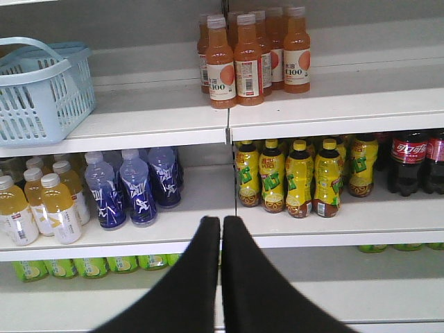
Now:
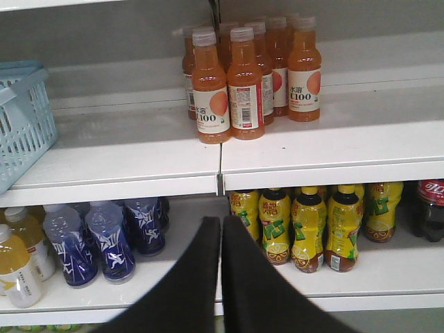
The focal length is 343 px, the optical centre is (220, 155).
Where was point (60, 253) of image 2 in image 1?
[97, 199]
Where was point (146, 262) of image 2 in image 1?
[165, 212]
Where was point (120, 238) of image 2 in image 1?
[146, 187]
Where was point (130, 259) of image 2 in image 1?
[153, 207]
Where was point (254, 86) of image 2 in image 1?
[255, 61]
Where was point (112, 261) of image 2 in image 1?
[139, 207]
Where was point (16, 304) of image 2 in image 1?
[61, 241]
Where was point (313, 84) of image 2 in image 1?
[303, 62]
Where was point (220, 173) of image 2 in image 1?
[228, 127]
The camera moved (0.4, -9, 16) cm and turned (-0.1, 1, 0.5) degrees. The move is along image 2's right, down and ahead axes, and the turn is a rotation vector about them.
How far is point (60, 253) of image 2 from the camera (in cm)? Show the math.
In image 1: (97, 199)
Lens distortion: small
With the camera's turn undone = (97, 199) rotated by (0.1, -1, -0.5) degrees = (91, 200)
Disparity in y = 200 - 253 = -53 px
Pixels from centre = 200 - 155 = 45 px
Depth = (focal length × move down - pixels from centre × move ahead) / disparity = (343 × (-9) - 45 × 16) / (-53) = (-3087 - 720) / (-53) = -3807 / (-53) = 71.8 cm
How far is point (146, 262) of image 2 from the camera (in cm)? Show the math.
In image 1: (165, 212)
Lens distortion: small
With the camera's turn undone = (165, 212) rotated by (0.1, -1, -0.5) degrees = (159, 212)
Disparity in y = 212 - 262 = -50 px
Pixels from centre = 212 - 155 = 57 px
Depth = (focal length × move down - pixels from centre × move ahead) / disparity = (343 × (-9) - 57 × 16) / (-50) = (-3087 - 912) / (-50) = -3999 / (-50) = 80.0 cm
